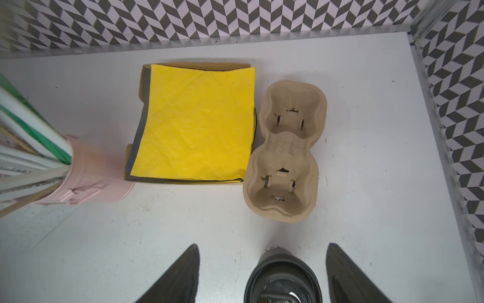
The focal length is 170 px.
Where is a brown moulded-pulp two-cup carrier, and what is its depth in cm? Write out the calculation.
Pixel: (285, 141)
Edges: (275, 220), (298, 81)
Span in pixels = √((298 − 275)² + (220 − 81)²) = 141 px
Real span ≈ 21.5 cm
Distance = focal length × real span / span in pixels = 170 × 21.5 / 141 = 25.9 cm
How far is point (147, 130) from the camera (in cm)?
31.1
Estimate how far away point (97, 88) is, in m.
0.394
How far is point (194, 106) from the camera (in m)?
0.317
